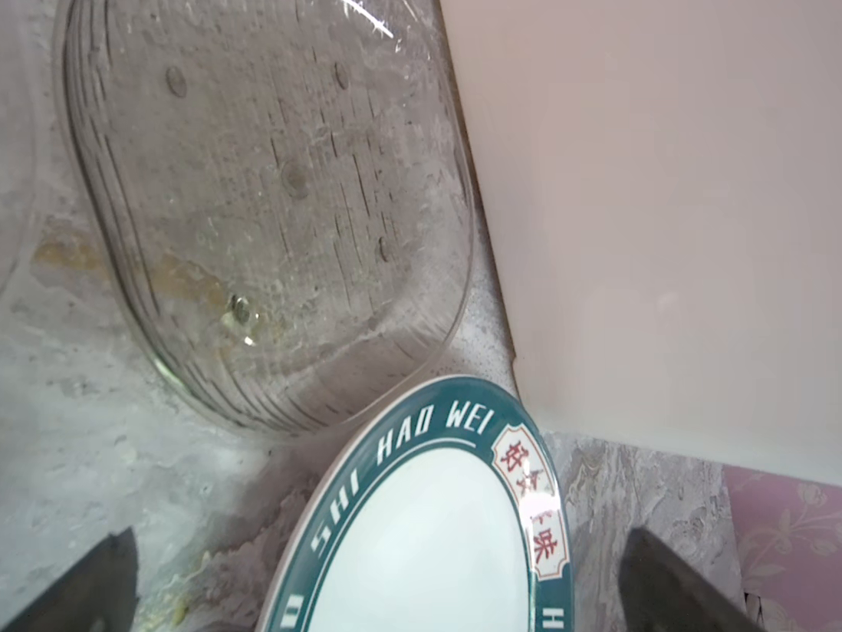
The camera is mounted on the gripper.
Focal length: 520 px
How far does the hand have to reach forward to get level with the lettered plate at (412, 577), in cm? 5.8 centimetres
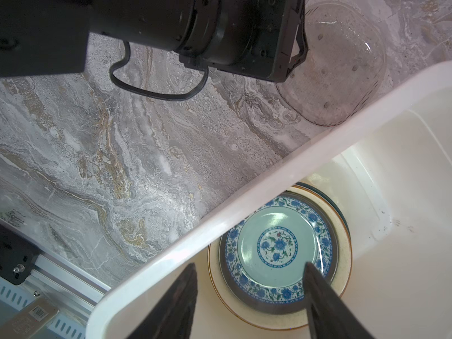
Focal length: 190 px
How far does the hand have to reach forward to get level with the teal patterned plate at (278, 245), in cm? 12.2 centimetres
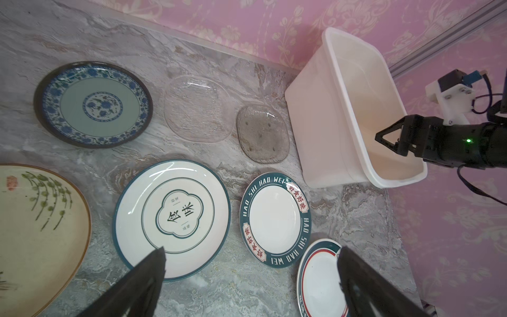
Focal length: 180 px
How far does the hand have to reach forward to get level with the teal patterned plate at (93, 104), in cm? 24.2 centimetres
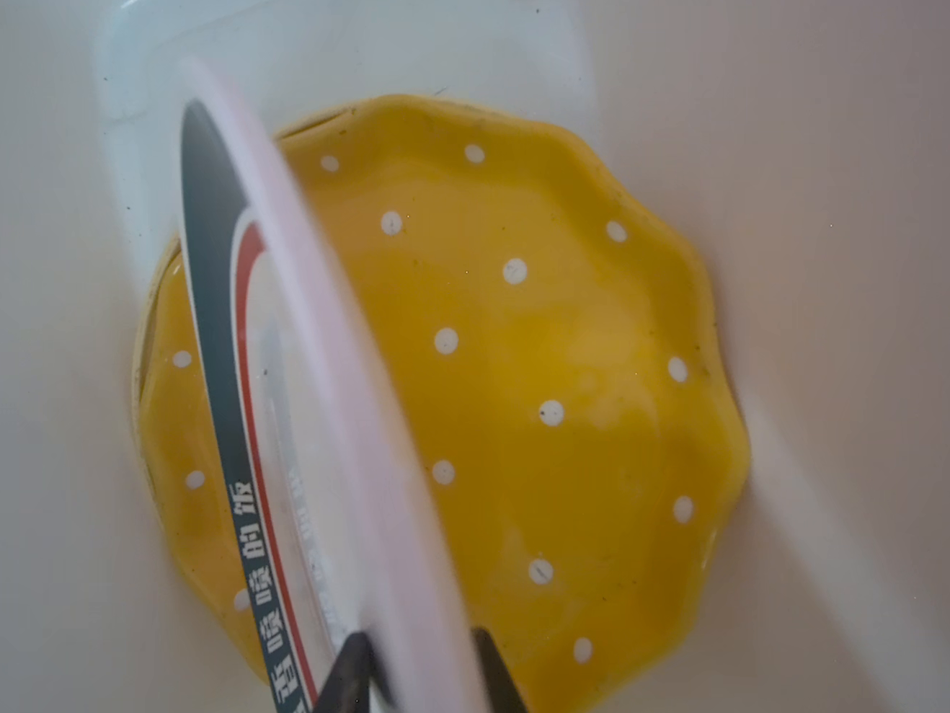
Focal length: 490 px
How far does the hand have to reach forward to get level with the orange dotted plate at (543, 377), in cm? 7.9 centimetres
